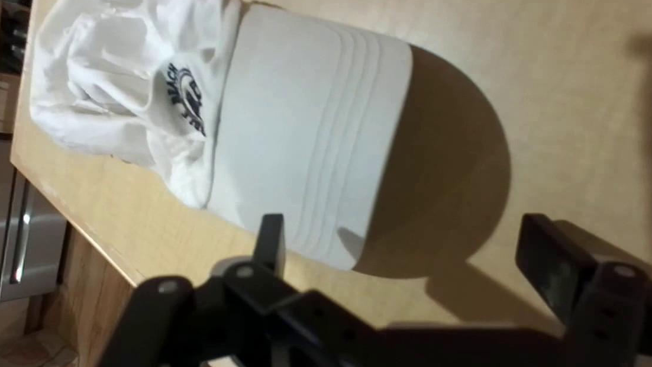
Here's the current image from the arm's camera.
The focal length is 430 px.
The picture puts the spot at (74, 269) at a depth of 1.99 meters.
The z-distance from the camera to the spot at (543, 34) is 0.16 meters.
The spot at (56, 120) has a depth from the camera of 0.27 meters.
Of the spot at (48, 254) and the spot at (260, 102), the lower depth value goes to the spot at (260, 102).
Looking through the camera, the spot at (284, 306) is about 0.09 meters away.
